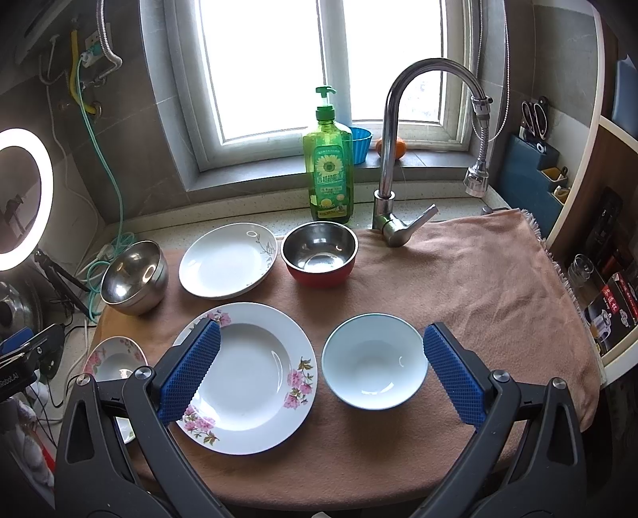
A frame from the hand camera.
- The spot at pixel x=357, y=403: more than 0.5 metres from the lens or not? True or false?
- false
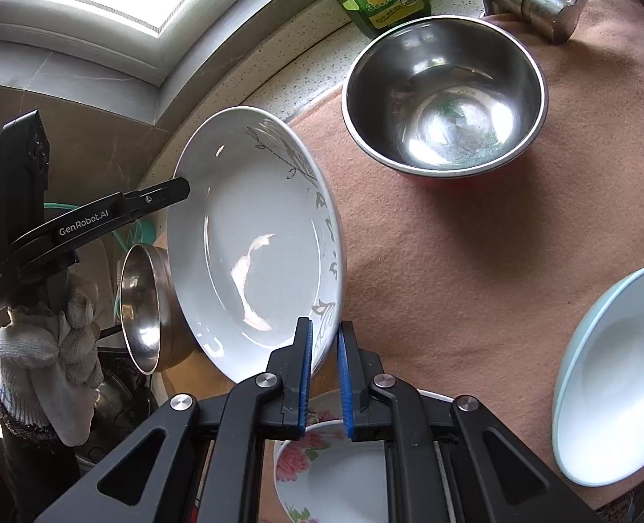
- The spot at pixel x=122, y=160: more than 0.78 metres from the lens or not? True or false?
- false
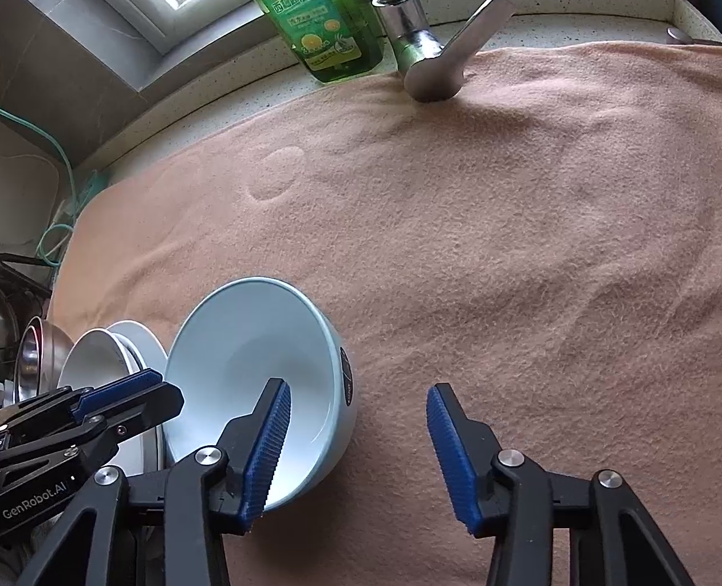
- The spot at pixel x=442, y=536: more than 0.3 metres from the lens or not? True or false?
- false
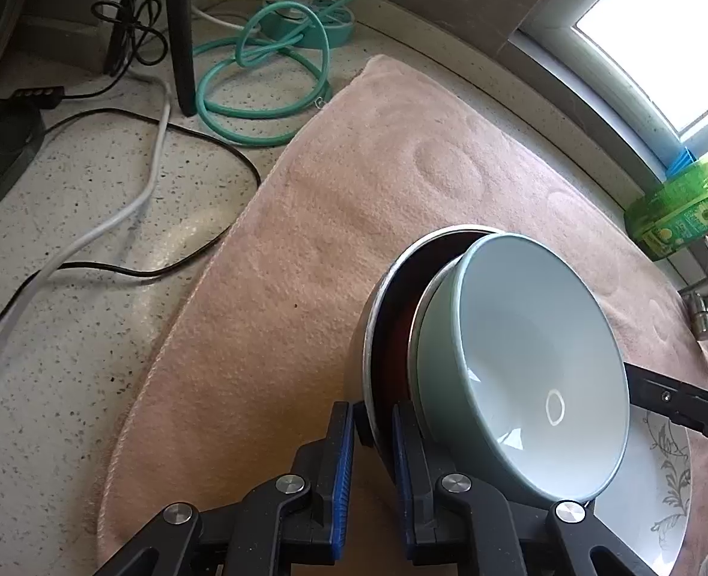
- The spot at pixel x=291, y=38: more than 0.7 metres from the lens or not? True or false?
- false
